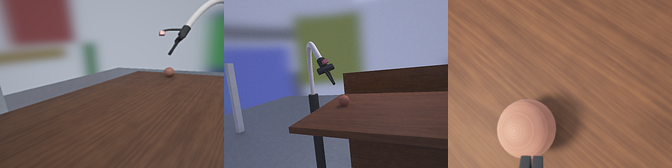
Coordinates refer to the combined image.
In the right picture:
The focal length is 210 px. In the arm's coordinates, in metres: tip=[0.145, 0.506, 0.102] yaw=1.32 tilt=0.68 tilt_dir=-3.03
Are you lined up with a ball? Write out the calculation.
Ball: at (526, 128)
Where the gripper would land if lowered straight down: (573, 137)
Offset right in the picture: about -0.036 m
Offset up in the picture: about 0.015 m
Picture right, in the arm's axes = (cos(yaw), sin(yaw)) = (cos(1.32), sin(1.32)) = (0.248, 0.969)
Picture up, in the arm's axes = (-sin(yaw), cos(yaw)) = (-0.969, 0.248)
Move = offset right * picture right + offset up * picture up = -0.036 * (0.248, 0.969) + 0.015 * (-0.969, 0.248) = (-0.023, -0.031) m
Target = tip + move = (0.145, 0.506) + (-0.023, -0.031) = (0.122, 0.475) m
Distance to move = sqrt((-0.023)^2 + (-0.031)^2) = 0.039 m
Lined up (within 0.02 m)? 0.039 >= 0.02, so no
